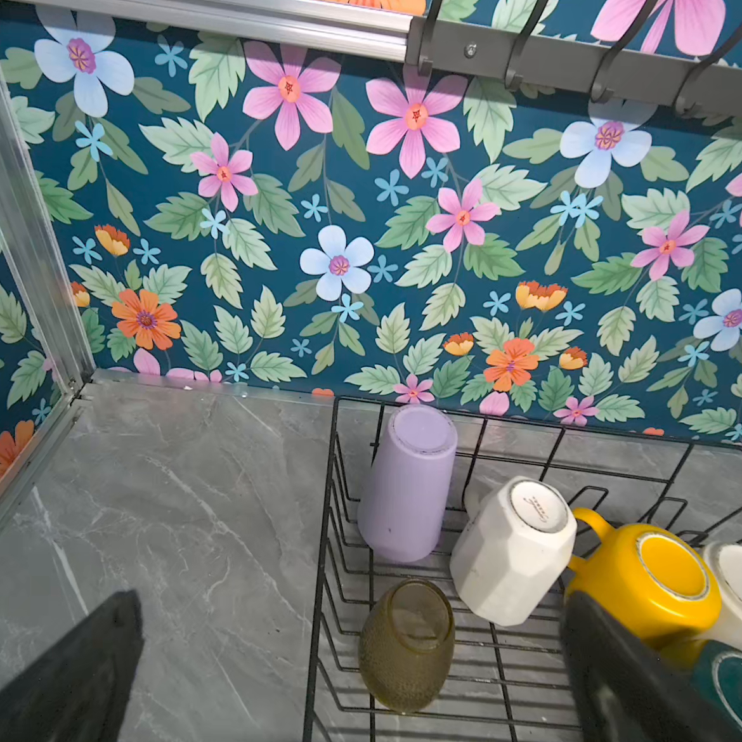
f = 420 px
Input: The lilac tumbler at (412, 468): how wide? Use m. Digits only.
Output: 0.069
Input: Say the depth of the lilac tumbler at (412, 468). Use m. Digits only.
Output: 0.351
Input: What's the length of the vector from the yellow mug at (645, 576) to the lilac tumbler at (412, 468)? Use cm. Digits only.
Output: 18.8
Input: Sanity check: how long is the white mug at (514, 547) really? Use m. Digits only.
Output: 0.127
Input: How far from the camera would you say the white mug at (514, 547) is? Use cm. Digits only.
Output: 32.8
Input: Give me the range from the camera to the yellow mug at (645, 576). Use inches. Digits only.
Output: 12.5
